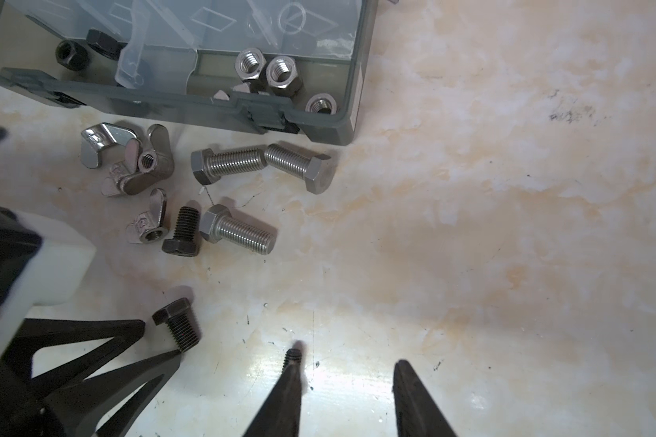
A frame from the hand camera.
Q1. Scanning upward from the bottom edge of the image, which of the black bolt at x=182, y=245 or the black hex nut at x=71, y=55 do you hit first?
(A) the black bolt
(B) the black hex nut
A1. A

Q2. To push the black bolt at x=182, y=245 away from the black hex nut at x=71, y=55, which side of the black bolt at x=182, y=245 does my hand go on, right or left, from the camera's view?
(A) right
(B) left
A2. B

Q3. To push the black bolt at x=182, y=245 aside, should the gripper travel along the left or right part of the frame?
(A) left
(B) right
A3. A

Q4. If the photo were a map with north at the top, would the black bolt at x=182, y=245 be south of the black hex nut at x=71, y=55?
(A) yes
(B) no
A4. A

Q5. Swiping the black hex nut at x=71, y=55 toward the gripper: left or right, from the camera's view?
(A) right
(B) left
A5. A

